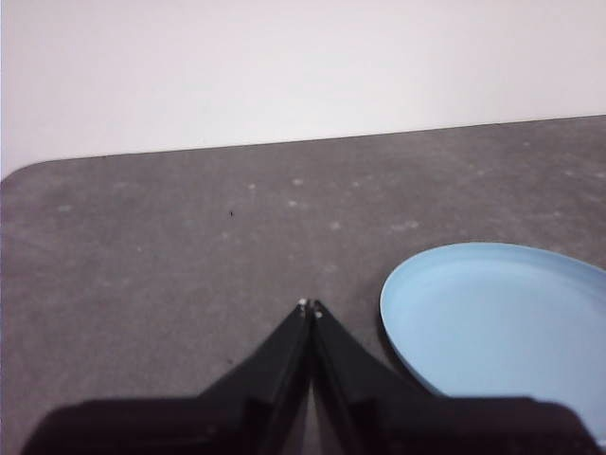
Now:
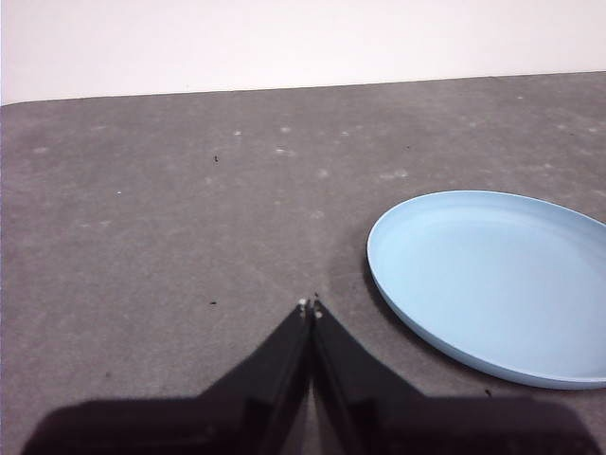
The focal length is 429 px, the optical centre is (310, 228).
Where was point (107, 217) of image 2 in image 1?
[128, 274]
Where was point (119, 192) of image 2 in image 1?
[140, 249]
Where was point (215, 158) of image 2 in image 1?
[231, 213]
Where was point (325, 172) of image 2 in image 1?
[337, 225]
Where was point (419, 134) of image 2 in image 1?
[428, 183]
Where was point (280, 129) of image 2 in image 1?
[293, 181]
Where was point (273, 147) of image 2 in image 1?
[286, 200]
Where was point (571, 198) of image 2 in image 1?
[582, 247]
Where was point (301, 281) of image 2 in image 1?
hidden
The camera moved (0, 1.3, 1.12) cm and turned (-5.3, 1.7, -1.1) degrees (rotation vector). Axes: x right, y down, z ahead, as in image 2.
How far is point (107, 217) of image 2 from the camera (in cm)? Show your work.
Match in image 1: (128, 274)
Lens distortion: small
With the camera's turn undone = (128, 274) rotated by (5.3, -1.7, 1.1) degrees = (113, 231)
Disparity in y = 231 - 217 = 14 px
Pixels from centre = 231 - 228 = 3 px
Depth = (focal length × move down - pixels from centre × move ahead) / disparity = (429 × 1.3 - 3 × 1.12) / 14 = (557.7 - 3.36) / 14 = 554.34 / 14 = 39.6 cm
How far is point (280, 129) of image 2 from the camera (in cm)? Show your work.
Match in image 1: (293, 181)
Lens distortion: small
With the camera's turn undone = (293, 181) rotated by (5.3, -1.7, 1.1) degrees = (281, 140)
Disparity in y = 140 - 129 = 11 px
Pixels from centre = 140 - 228 = -88 px
Depth = (focal length × move down - pixels from centre × move ahead) / disparity = (429 × 1.3 - (-88) × 1.12) / 11 = (557.7 - (-98.56)) / 11 = 656.26 / 11 = 59.7 cm
